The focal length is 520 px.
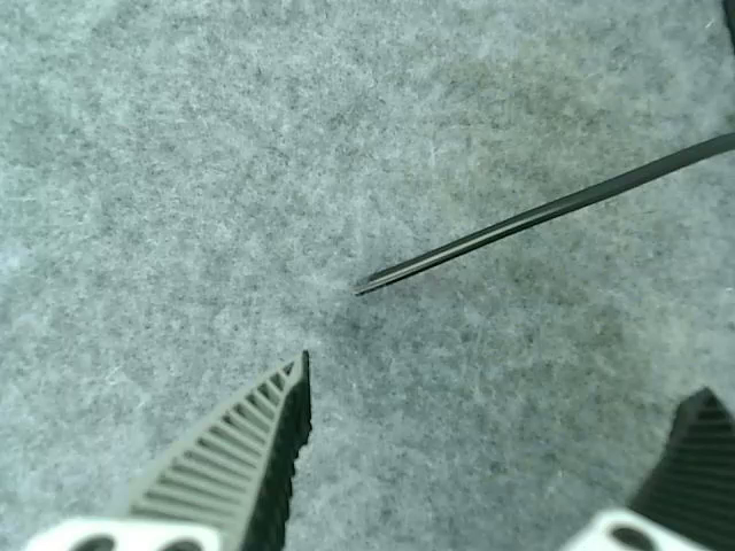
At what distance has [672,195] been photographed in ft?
0.540

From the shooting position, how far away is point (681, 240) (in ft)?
0.538

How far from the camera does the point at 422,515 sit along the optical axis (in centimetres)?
15.2

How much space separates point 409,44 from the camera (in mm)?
159

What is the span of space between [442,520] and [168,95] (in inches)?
5.83

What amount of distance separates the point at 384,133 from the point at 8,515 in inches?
5.99

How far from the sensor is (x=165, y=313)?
149mm

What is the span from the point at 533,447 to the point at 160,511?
4.49 inches

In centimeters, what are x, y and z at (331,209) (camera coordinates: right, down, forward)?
(-1.0, -2.0, 15.5)

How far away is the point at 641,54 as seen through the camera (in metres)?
0.166

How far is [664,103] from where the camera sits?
0.166m

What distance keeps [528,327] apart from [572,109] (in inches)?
2.75

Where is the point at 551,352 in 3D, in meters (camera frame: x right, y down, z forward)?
(0.057, 0.023, 0.159)

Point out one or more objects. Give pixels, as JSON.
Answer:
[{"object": "stray cable", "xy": [540, 214]}]

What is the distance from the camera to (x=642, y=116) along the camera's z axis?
0.165 m
